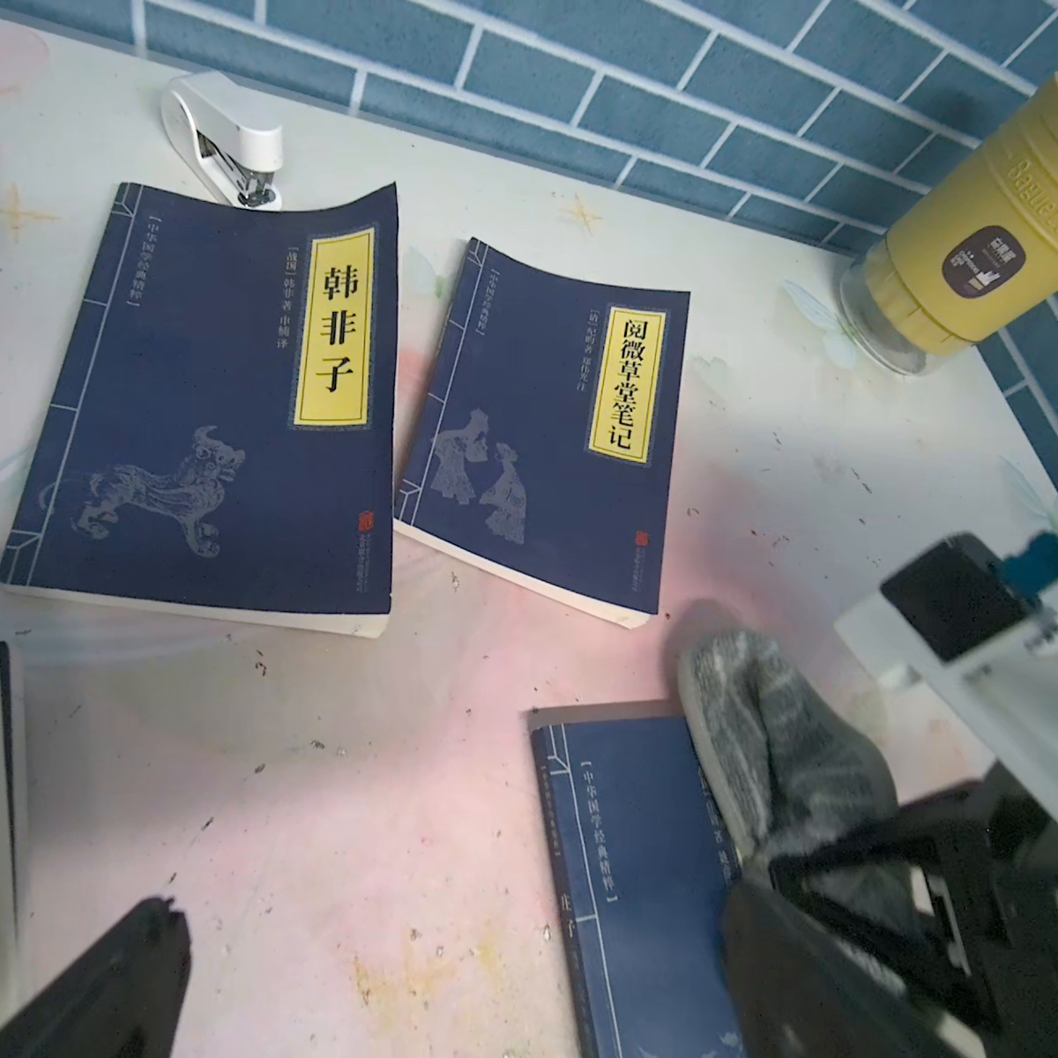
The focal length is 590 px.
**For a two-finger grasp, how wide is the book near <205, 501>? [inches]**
5.0 inches

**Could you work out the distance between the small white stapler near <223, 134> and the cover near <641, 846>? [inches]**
13.3 inches

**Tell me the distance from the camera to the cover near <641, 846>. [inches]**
9.4 inches

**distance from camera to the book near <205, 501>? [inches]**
8.7 inches

